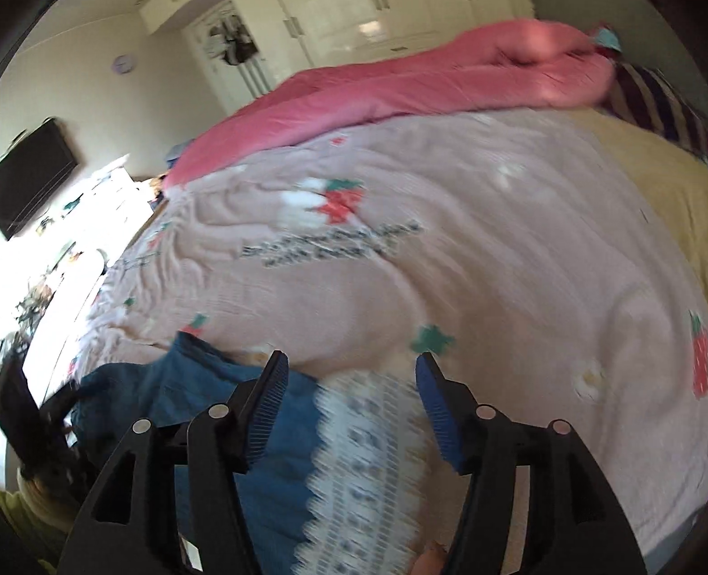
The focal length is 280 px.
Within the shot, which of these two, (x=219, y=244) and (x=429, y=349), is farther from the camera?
(x=219, y=244)

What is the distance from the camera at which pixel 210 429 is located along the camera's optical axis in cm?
6.3

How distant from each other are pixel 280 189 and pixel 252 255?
6.63 inches

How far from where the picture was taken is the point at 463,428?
6.7cm

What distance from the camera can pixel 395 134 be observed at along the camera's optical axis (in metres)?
0.468

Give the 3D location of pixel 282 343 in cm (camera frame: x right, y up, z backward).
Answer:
(-6.9, -5.4, -25.9)

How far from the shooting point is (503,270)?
217 mm

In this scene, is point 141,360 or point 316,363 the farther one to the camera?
point 141,360

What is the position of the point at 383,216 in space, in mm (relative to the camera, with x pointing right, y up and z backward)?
(37, 87, -333)

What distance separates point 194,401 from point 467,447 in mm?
260

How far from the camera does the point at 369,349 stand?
0.218 metres

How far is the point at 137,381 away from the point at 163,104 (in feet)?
9.741

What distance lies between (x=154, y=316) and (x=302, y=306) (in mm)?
327

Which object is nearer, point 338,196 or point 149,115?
point 338,196

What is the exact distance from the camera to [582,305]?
0.166m

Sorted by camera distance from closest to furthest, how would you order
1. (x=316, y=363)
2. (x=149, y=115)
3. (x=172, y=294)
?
(x=316, y=363)
(x=172, y=294)
(x=149, y=115)

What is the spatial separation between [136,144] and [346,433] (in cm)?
273.1

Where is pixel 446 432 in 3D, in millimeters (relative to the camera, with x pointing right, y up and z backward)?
(29, -45, -74)

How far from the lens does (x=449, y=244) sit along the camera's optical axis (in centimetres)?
26.1

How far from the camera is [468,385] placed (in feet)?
0.556

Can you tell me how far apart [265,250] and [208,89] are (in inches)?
139.72

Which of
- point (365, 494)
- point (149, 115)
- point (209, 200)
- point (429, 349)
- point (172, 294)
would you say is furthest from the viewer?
point (149, 115)

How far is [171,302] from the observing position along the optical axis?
40.0 centimetres
